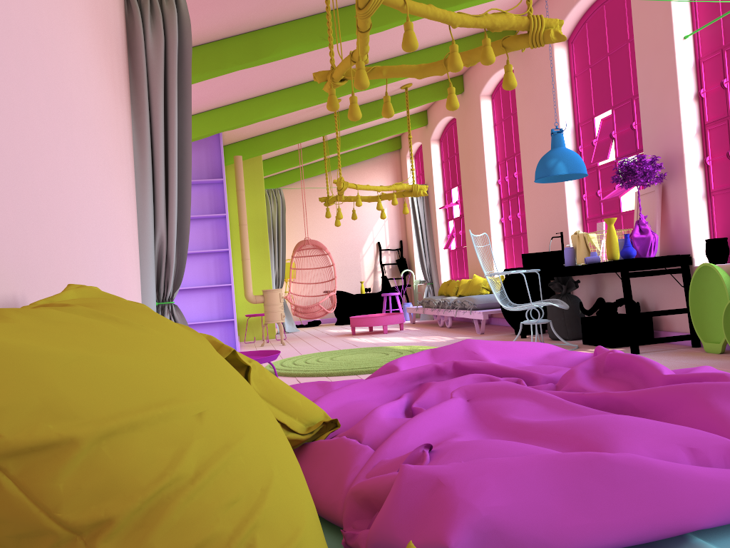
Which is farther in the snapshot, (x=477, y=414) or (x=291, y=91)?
(x=291, y=91)

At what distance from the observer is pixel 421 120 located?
12.4 meters

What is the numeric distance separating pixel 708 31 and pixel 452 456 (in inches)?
222

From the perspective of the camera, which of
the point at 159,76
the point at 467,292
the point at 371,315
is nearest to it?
the point at 159,76

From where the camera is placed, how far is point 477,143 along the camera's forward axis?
10.1 metres

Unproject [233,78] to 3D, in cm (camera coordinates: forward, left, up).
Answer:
(684, 142, 220)

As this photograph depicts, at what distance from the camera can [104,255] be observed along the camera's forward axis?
9.03ft

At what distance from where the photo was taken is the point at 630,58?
21.4 feet

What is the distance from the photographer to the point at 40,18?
2.04 metres

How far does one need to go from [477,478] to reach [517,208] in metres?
8.62

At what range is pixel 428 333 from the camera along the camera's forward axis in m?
9.23

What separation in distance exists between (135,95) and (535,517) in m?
3.66

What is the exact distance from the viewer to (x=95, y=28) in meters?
2.96

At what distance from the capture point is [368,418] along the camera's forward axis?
65.4 inches

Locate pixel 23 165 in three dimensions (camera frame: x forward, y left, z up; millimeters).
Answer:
(1754, 946, 320)

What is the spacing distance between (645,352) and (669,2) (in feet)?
10.2

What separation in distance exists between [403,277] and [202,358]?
13.2 meters

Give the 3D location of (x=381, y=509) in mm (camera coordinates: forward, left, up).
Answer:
(1133, -29, -408)

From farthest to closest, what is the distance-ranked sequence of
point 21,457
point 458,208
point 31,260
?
point 458,208, point 31,260, point 21,457

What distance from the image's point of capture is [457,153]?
11589 mm

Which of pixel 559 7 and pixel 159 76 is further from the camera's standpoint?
pixel 559 7

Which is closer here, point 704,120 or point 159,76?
point 159,76

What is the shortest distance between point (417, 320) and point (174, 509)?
38.7 feet
